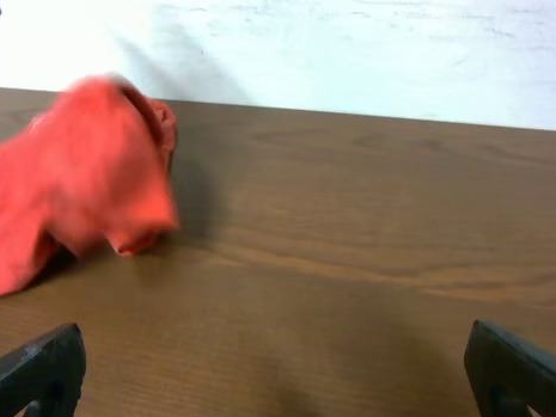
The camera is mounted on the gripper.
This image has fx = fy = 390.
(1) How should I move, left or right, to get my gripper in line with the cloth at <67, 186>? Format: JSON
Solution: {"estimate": "left"}
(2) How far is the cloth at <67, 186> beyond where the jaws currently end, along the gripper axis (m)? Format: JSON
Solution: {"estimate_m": 0.201}
